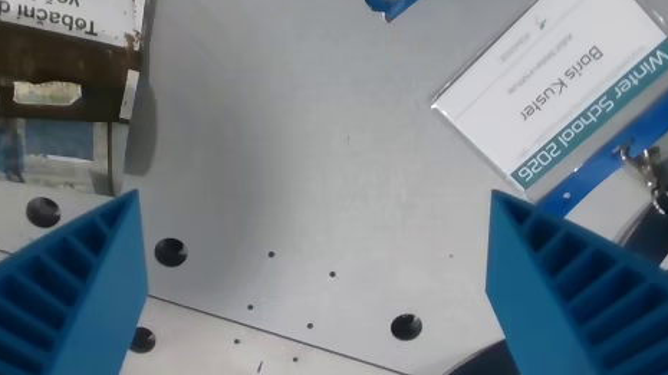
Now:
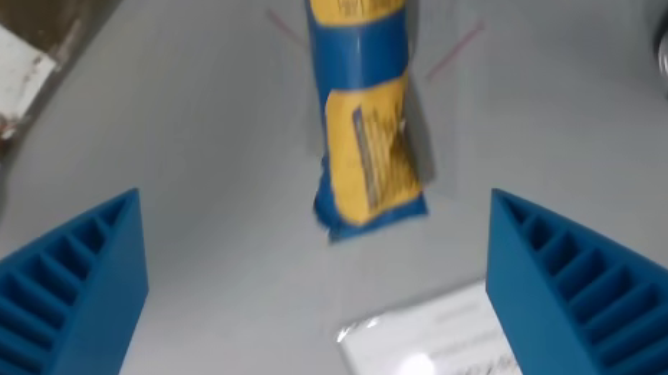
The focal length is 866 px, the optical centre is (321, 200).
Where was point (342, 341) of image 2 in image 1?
[435, 106]
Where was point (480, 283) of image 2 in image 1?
[526, 14]
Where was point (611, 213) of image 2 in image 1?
out of view
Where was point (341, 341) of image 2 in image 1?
[434, 107]
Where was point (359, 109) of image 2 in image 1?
out of view
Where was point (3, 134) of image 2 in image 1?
[134, 48]
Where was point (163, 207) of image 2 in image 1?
[263, 57]
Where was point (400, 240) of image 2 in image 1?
[446, 8]
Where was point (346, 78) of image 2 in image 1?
out of view
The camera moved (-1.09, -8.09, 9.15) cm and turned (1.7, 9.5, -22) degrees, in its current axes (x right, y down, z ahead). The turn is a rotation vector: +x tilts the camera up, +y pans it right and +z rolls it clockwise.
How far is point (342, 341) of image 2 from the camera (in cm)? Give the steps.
Match in image 1: (435, 106)
Lens distortion: small
Corrected for the turn = (435, 106) rotated by (-1.7, -9.5, 22) degrees = (316, 154)
Shift in y = 154 - 341 = -187 px
Pixels from centre = 154 - 200 = -46 px
Depth = (focal length * move down - pixels from centre * move ahead) / shift = (866 * (-8.09) - (-46) * 9.15) / (-187) = (-7005.94 - (-420.9)) / (-187) = -6585.04 / (-187) = 35.2 cm
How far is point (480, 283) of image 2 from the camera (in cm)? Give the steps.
Match in image 1: (526, 14)
Lens distortion: small
Corrected for the turn = (526, 14) rotated by (-1.7, -9.5, 22) degrees = (429, 106)
Shift in y = 106 - 283 = -177 px
Pixels from centre = 106 - 200 = -94 px
Depth = (focal length * move down - pixels from centre * move ahead) / shift = (866 * (-8.09) - (-94) * 9.15) / (-177) = (-7005.94 - (-860.1)) / (-177) = -6145.84 / (-177) = 34.7 cm
